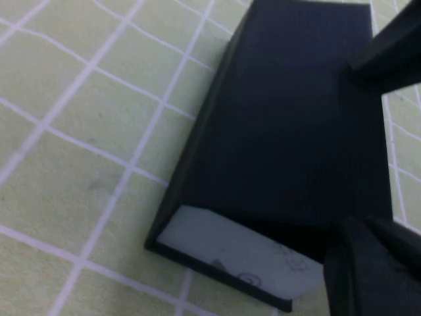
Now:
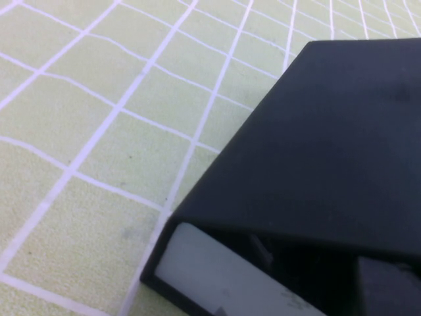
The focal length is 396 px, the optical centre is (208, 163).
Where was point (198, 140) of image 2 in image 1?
[167, 101]
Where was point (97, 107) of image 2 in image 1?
[70, 65]
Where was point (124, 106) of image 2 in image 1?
[97, 65]
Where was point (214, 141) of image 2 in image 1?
[182, 103]
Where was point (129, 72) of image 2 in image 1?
[103, 30]
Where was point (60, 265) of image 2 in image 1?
[31, 210]
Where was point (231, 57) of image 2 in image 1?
[207, 18]
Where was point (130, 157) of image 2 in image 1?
[100, 114]
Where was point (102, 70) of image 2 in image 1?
[77, 27]
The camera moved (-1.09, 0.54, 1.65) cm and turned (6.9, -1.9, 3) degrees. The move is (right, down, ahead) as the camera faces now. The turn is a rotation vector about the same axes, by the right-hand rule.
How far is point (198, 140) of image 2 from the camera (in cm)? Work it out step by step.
Match in image 1: (167, 101)
Lens distortion: small
Without the rotation = (167, 101) rotated by (-6.9, 1.9, -3) degrees = (179, 151)
Shift in x = 179 - 198 = -19 px
Pixels from centre = 179 - 208 = -29 px
Depth = (focal length * move right - pixels from centre * move ahead) / shift = (396 * (-1.09) - (-29) * 1.65) / (-19) = (-431.64 - (-47.85)) / (-19) = -383.79 / (-19) = 20.2 cm
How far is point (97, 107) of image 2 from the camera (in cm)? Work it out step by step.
Match in image 1: (70, 65)
Lens distortion: small
Without the rotation = (70, 65) rotated by (-6.9, 1.9, -3) degrees = (84, 122)
Shift in y = 122 - 107 = 15 px
Pixels from centre = 122 - 163 = -41 px
Depth = (focal length * move down - pixels from centre * move ahead) / shift = (396 * 0.54 - (-41) * 1.65) / 15 = (213.84 - (-67.65)) / 15 = 281.49 / 15 = 18.8 cm
